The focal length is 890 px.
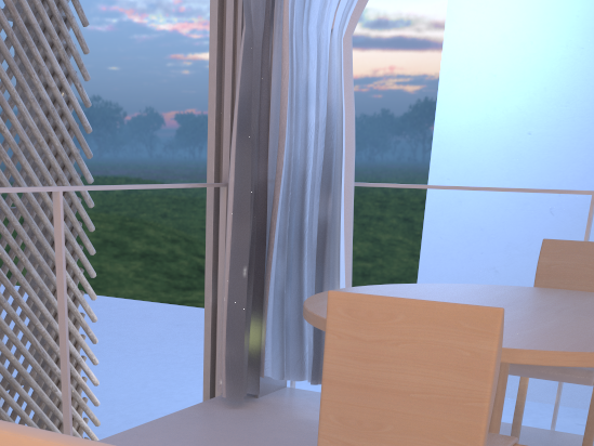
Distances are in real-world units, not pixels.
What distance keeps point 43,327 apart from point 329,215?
257 centimetres

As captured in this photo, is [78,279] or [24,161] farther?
[78,279]

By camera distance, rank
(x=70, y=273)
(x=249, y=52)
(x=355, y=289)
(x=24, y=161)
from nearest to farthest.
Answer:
(x=355, y=289)
(x=249, y=52)
(x=24, y=161)
(x=70, y=273)

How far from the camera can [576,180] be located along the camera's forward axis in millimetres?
7971

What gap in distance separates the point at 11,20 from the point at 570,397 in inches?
223

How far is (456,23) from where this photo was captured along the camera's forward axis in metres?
8.42

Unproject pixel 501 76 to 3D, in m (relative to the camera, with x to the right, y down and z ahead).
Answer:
(1.63, -1.08, 8.25)

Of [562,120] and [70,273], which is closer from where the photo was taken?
[70,273]

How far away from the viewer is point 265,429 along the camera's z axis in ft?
6.24

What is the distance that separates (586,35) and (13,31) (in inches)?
203

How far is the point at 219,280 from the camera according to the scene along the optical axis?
2195 mm

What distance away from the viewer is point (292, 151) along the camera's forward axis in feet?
7.02

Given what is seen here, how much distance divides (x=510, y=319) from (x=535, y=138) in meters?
7.05

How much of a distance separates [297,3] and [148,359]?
24.5 ft

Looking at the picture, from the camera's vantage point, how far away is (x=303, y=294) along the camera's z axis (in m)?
2.14

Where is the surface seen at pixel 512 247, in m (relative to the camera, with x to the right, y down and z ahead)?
(1.83, 0.24, 8.20)

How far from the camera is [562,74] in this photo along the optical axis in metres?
8.04

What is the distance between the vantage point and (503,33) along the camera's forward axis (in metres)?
8.25

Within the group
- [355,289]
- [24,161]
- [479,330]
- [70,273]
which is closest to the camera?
[479,330]

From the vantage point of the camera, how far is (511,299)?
4.95 feet

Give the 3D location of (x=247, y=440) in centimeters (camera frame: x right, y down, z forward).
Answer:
(-10, 43, 182)

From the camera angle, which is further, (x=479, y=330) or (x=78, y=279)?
(x=78, y=279)

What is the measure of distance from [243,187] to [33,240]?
2519 millimetres
